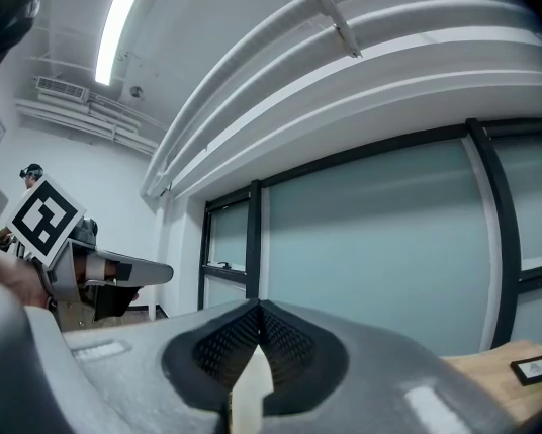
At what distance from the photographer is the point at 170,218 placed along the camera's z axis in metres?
2.16

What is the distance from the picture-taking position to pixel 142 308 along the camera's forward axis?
175.5 centimetres

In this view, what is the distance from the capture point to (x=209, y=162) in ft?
4.77

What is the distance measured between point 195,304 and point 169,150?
176.9 cm

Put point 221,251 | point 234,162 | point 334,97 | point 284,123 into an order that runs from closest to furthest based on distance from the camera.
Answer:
1. point 334,97
2. point 284,123
3. point 234,162
4. point 221,251

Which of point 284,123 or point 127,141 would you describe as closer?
point 284,123

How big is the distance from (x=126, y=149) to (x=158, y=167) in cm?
145.7

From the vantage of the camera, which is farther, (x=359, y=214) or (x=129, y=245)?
(x=129, y=245)

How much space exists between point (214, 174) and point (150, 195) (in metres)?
1.65

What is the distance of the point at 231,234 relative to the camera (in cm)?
162.7

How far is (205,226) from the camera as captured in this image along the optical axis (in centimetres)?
186.8

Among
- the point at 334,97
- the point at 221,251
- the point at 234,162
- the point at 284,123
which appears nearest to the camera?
the point at 334,97

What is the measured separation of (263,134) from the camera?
1115mm

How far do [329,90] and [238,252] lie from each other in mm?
1501

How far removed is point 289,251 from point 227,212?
942 mm

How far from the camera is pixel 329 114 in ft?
2.54

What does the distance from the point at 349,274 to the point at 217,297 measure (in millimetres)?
1395

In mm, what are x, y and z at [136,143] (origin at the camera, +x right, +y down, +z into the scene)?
(-2140, -1236, 1814)

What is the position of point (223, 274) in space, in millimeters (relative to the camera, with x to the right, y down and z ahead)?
(-485, 602, 1481)

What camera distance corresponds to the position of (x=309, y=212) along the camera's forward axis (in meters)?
1.12

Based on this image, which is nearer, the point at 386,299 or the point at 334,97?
the point at 386,299

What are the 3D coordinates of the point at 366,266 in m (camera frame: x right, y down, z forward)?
(0.566, 0.284, 0.807)

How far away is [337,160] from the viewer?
1.02m
